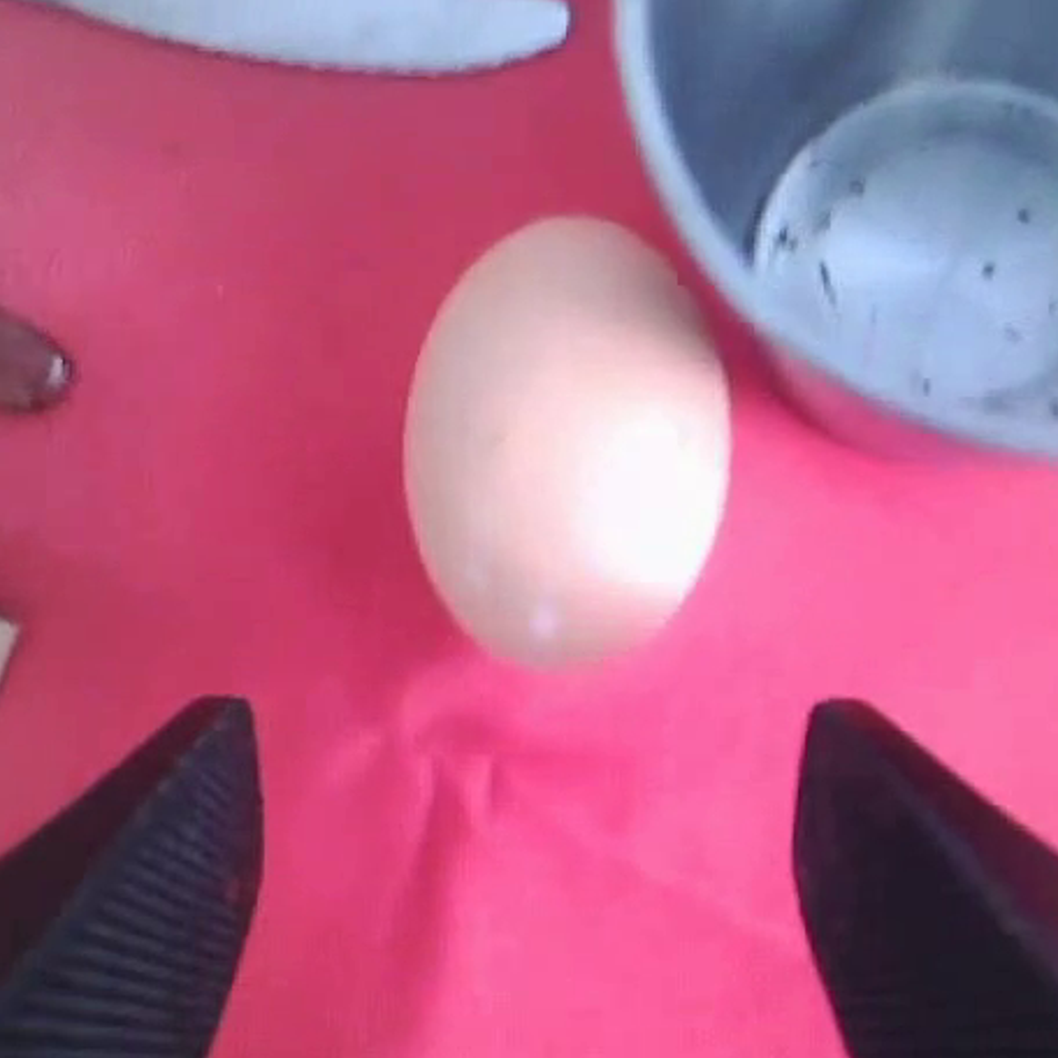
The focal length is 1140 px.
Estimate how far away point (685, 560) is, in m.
0.141
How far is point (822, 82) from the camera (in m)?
0.156
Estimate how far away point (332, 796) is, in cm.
16.8
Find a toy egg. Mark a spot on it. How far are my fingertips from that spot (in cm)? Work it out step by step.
Where the fingertips would meet: pixel (519, 766), depth ≈ 12.0 cm
Toy egg: pixel (567, 437), depth ≈ 13.3 cm
Forward = object depth - fingertip depth = 13.3 - 12.0 = 1.3 cm
Right of the fingertips ≈ 0.6 cm
Down from the fingertips ≈ -3.5 cm
Straight-line distance = √(forward² + right² + down²) = √(1.3² + 0.6² + (-3.5)²) = 3.8 cm
